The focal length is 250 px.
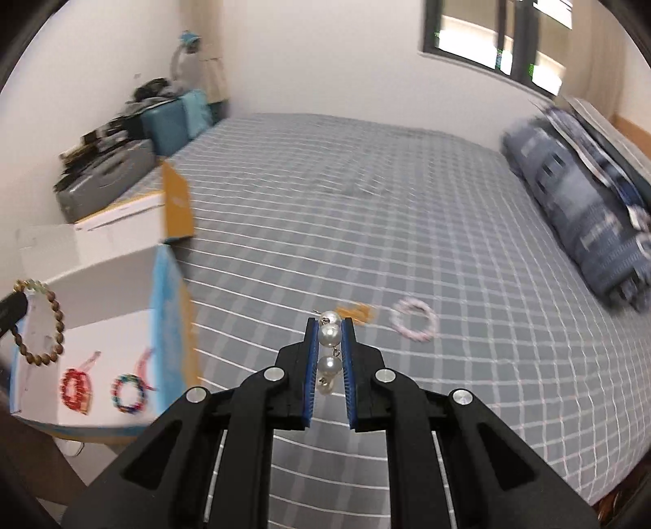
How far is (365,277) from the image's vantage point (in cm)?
41.5

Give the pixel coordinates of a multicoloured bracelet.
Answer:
[129,393]

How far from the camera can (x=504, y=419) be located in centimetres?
23.1

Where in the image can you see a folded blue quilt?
(582, 212)

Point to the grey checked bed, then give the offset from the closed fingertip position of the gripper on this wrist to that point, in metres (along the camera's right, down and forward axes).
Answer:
[366,204], offset (0.083, -0.187, 0.474)

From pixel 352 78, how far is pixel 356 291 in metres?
1.012

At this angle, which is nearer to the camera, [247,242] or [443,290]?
[443,290]

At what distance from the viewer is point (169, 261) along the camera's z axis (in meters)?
0.279

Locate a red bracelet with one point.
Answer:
(75,389)

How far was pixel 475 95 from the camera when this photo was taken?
0.791 metres

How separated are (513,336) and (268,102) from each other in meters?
1.336

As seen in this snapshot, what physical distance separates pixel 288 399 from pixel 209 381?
271mm

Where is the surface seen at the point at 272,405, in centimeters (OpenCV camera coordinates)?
(-1.8, 4.2, 6.6)

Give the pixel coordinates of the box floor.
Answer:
(106,338)

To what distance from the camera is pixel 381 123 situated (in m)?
1.018

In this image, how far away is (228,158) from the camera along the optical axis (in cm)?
79.3

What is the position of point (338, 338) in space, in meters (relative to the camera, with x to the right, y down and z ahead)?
(0.003, 0.034, 0.112)

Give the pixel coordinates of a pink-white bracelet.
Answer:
[413,324]

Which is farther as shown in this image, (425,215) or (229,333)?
(425,215)

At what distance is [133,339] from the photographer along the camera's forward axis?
0.942ft

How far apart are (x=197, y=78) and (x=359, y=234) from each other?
1.217 metres

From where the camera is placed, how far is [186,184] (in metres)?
0.430
